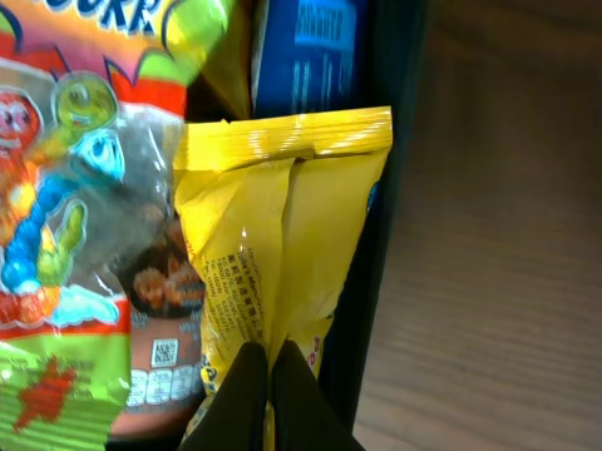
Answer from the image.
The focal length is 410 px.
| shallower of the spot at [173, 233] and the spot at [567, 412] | The spot at [173, 233]. |
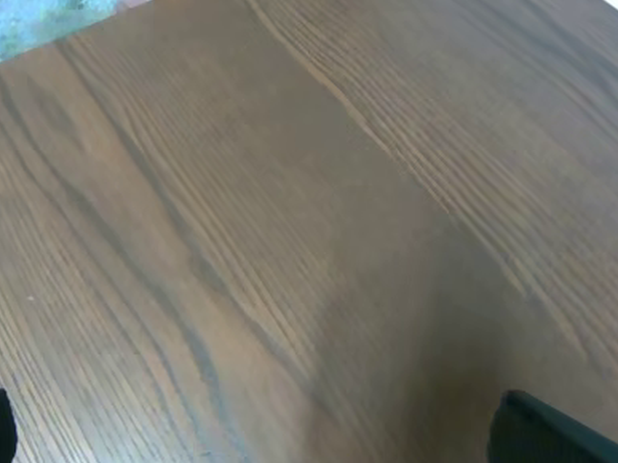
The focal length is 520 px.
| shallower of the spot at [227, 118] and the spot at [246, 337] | The spot at [246, 337]. |
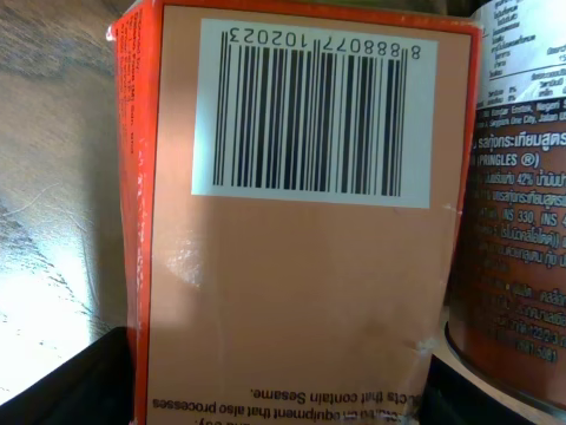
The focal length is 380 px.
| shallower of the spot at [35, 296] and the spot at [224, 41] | The spot at [224, 41]. |
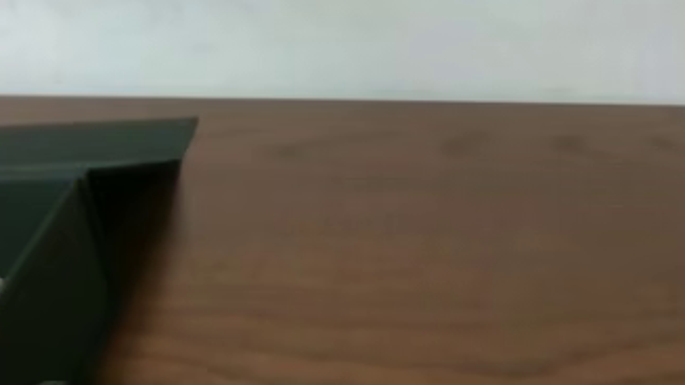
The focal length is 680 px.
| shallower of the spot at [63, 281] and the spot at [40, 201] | The spot at [63, 281]. |
